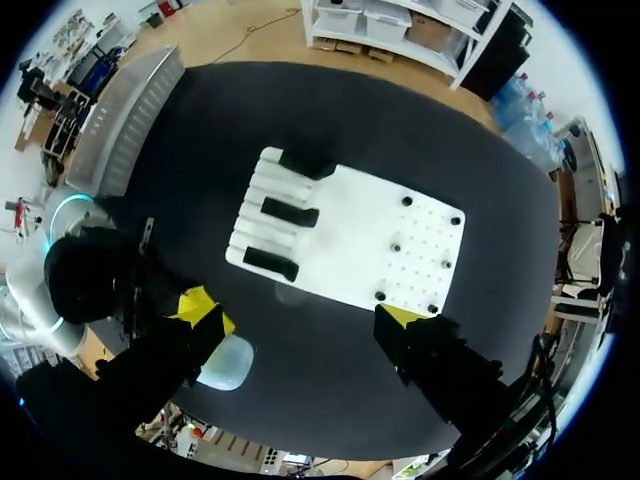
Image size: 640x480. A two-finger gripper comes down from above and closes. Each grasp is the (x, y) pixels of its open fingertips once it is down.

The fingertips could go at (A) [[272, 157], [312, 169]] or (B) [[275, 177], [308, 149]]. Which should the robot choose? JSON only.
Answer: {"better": "B", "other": "finger_hits_object"}

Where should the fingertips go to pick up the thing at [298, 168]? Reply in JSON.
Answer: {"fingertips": [[300, 185], [315, 153]]}

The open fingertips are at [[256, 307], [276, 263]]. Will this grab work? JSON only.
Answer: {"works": false, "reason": "finger_hits_object"}

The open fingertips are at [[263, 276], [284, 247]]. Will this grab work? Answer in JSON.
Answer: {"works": true}

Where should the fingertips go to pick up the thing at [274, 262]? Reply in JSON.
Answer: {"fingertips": [[268, 279], [280, 245]]}

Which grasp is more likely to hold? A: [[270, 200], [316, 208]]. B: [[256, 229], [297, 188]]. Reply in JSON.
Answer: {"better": "B", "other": "too_narrow"}

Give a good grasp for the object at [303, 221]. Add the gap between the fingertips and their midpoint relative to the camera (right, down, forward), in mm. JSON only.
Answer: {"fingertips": [[286, 232], [296, 198]], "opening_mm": 42, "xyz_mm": [-18, -21, 245]}

